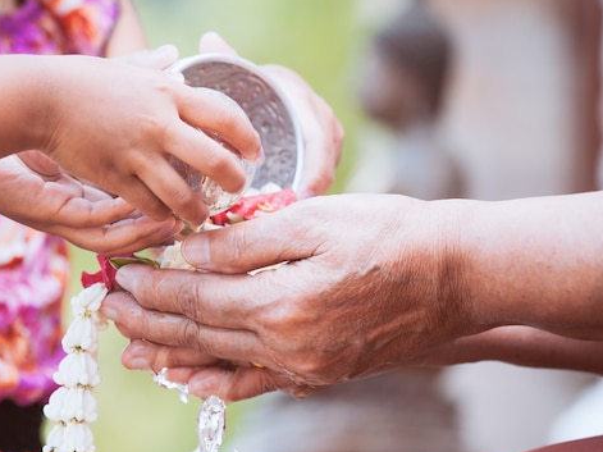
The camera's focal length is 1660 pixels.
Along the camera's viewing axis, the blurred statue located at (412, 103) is 378.9 cm out.
